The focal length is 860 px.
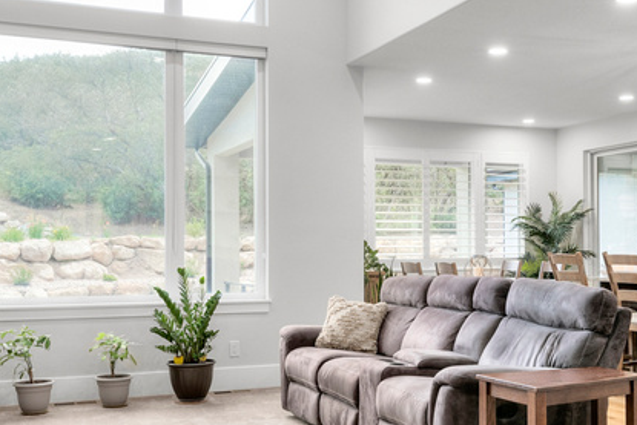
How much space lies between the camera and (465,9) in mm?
5399

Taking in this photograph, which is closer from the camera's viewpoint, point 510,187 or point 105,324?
point 105,324

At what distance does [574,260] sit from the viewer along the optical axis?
6294mm

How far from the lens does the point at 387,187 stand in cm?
999

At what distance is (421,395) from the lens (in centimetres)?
366

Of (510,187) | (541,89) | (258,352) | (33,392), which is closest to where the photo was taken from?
(33,392)

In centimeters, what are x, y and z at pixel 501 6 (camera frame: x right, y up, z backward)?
(114, 127, -532)

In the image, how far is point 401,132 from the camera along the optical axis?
10099 mm

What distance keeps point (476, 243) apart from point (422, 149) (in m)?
1.31

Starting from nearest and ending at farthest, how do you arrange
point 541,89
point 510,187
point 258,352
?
point 258,352, point 541,89, point 510,187

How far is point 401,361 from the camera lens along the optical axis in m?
4.48

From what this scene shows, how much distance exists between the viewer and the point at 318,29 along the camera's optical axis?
22.9ft

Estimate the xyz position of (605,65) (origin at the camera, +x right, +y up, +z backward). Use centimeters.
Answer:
(242, 124, -711)

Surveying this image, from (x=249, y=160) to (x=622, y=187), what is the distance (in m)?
5.09

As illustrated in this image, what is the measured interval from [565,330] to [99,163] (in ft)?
12.8

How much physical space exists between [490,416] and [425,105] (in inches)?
243

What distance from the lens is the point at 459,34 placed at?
19.8 ft

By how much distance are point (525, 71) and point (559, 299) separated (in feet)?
13.1

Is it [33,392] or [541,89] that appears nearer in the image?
[33,392]

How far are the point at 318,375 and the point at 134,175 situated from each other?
8.09ft

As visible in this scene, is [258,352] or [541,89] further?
[541,89]

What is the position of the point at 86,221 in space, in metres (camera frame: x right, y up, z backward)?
(-1.65, -0.07, -6.36)

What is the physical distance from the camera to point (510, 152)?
10547mm
